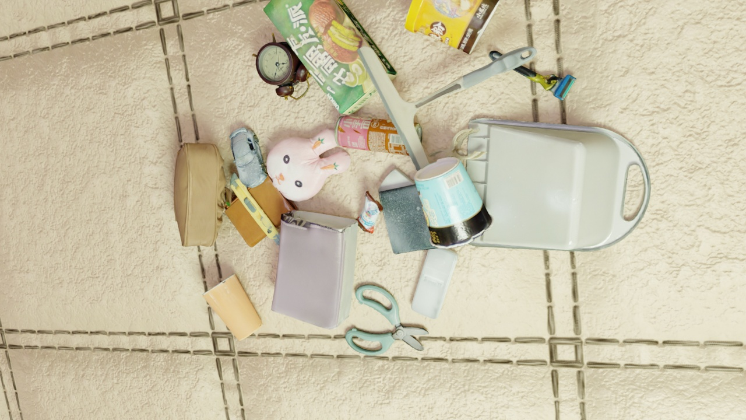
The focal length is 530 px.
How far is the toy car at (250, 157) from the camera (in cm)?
103.3
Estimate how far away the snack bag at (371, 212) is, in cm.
97.0
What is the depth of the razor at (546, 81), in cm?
86.0
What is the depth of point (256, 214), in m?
1.034
